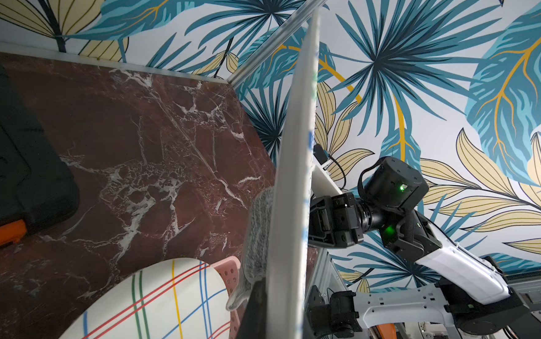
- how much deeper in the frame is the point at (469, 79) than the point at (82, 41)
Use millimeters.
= 175
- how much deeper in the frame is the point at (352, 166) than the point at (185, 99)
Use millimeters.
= 181
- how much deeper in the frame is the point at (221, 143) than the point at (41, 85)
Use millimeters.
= 287
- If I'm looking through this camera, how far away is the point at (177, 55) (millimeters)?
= 559
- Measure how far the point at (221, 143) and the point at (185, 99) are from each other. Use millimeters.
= 143
